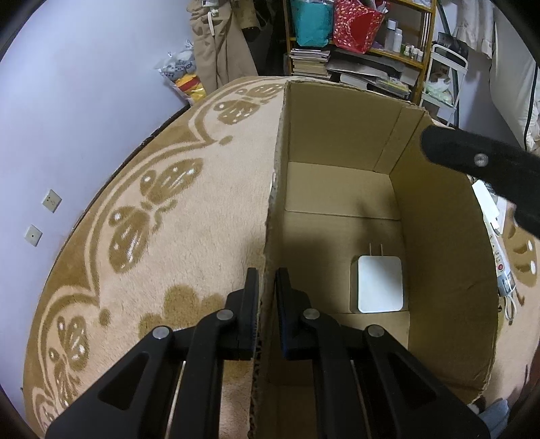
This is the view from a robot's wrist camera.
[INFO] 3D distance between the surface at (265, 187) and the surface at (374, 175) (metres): 0.135
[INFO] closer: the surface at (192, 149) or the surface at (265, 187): surface at (265, 187)
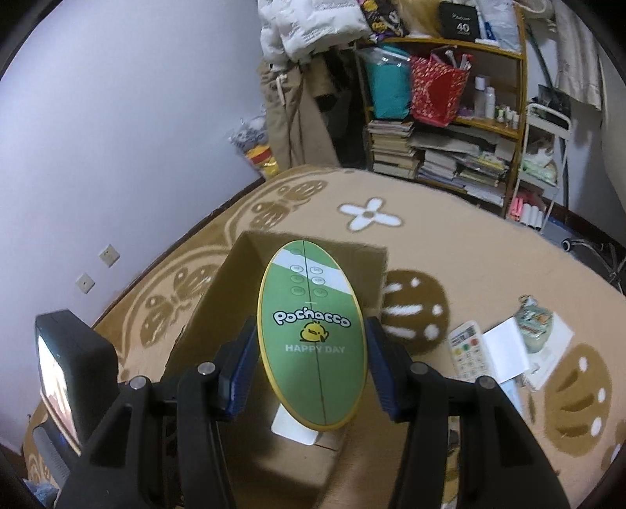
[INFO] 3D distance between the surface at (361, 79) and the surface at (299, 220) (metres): 0.809
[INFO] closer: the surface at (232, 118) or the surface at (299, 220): surface at (299, 220)
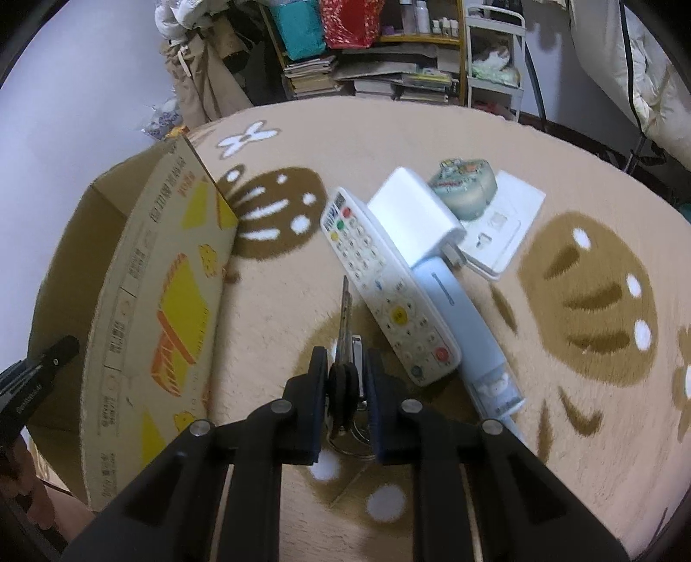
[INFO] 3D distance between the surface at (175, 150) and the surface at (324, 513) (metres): 0.256
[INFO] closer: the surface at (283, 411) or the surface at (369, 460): surface at (283, 411)
